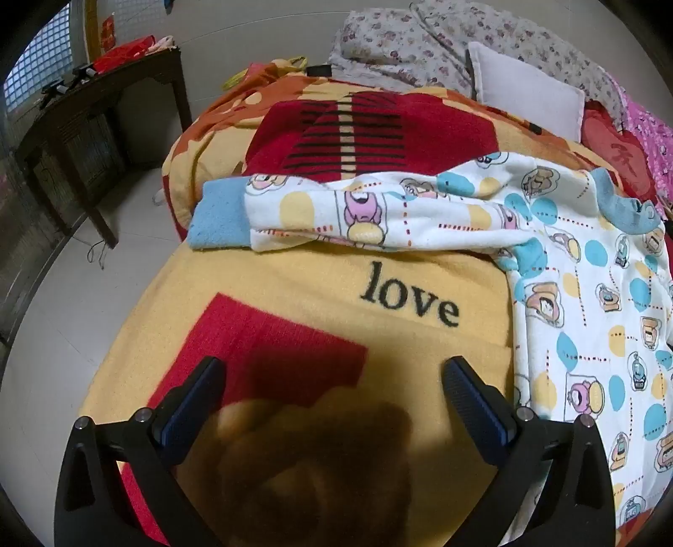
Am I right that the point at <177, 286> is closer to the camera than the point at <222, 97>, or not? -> Yes
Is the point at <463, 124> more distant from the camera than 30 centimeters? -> No
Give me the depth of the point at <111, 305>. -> 75.3 centimeters
